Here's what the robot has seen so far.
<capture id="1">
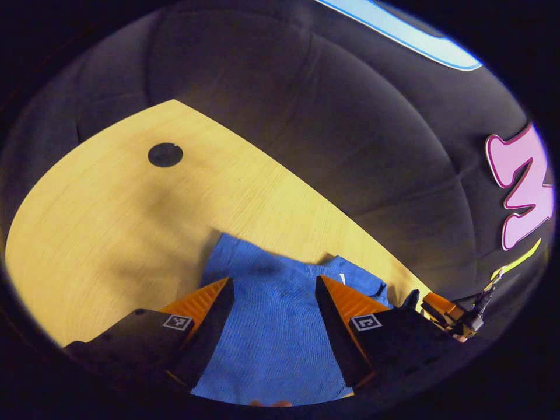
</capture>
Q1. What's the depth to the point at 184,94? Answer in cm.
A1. 28.4 cm.

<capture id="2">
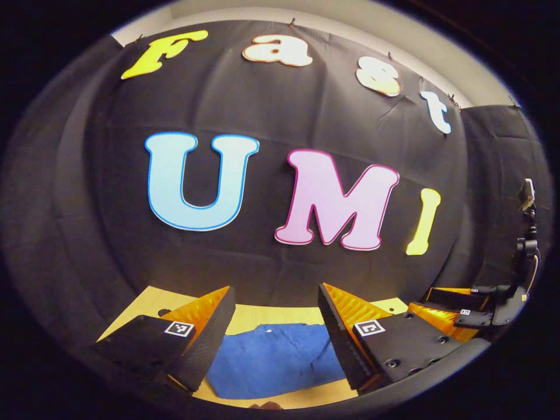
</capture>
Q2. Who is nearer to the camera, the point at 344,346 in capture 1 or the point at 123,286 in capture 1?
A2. The point at 344,346 in capture 1.

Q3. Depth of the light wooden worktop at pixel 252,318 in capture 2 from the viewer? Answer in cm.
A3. 55.3 cm.

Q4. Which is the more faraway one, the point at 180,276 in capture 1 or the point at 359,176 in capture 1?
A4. The point at 359,176 in capture 1.

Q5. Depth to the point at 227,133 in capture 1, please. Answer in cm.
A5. 34.3 cm.

